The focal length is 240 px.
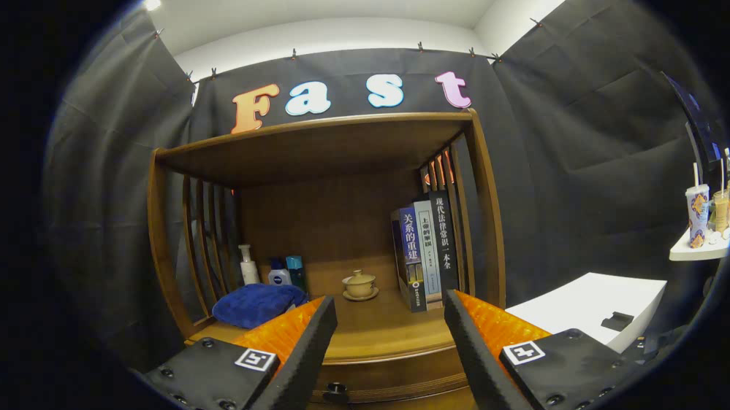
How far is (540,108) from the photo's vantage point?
1.14 metres

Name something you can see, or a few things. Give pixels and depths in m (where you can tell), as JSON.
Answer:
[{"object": "blue cloth", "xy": [254, 303], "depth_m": 0.440}, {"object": "white table", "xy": [593, 301]}, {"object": "small dark knob", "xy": [335, 391]}, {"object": "small lidded teacup", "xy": [359, 284], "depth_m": 0.572}]

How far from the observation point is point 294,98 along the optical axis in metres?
1.29

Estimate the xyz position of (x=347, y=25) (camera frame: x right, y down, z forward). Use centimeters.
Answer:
(-22.3, -190.6, 161.5)

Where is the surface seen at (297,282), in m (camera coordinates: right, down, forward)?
(-0.189, 0.245, 0.614)

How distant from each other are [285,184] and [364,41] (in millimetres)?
1769

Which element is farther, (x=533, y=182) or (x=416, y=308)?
(x=533, y=182)

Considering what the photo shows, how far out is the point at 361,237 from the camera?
698 mm

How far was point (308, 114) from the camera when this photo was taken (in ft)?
4.22

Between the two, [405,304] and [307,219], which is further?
[307,219]

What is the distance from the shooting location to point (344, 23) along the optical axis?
63.82 inches

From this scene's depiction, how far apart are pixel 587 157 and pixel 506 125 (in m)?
0.65

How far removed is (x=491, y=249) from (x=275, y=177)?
1.836ft

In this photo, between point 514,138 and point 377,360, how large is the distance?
63.12 inches

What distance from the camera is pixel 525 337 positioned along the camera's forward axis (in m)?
0.07

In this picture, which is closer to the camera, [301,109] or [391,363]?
[391,363]

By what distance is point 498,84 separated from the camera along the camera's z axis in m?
1.42

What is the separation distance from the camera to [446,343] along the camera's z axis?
308 millimetres
